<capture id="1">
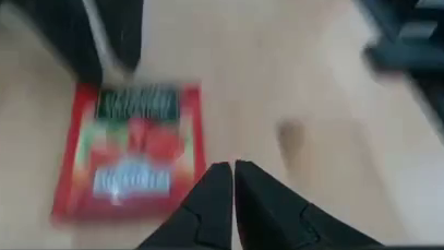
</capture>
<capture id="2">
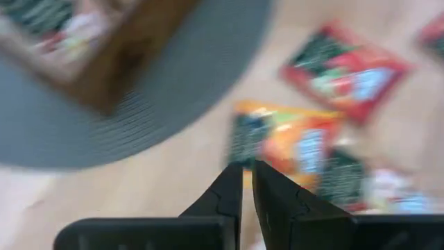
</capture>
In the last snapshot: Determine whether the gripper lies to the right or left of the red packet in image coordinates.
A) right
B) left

B

